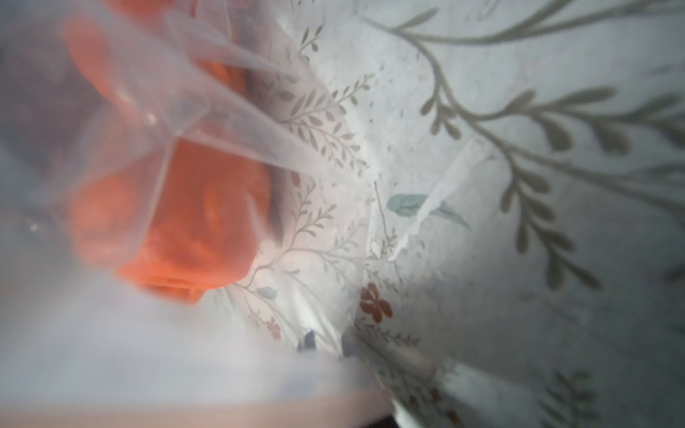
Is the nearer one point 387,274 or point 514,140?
point 514,140

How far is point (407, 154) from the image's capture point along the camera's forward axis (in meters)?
0.073

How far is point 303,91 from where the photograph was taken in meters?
0.104

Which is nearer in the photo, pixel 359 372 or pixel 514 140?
pixel 514 140

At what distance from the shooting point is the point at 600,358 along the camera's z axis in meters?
0.048

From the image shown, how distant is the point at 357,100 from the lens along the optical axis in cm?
8.4

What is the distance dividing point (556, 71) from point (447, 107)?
0.021 meters

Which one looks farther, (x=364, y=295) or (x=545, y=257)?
(x=364, y=295)

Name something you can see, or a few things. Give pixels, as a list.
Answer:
- film [129, 92]
- orange [185, 222]

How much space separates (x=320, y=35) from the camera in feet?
0.304

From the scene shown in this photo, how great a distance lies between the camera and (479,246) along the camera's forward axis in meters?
0.062

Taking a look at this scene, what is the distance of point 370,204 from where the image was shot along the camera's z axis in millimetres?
85

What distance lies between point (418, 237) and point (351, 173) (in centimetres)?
3.3

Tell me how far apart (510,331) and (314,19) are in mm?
115

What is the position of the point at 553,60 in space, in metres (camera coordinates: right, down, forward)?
(0.045, -0.028, 0.048)

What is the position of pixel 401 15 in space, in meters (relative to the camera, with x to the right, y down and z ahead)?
(0.020, -0.053, 0.069)

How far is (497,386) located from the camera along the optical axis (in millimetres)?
62

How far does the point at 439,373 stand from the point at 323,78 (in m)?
0.104
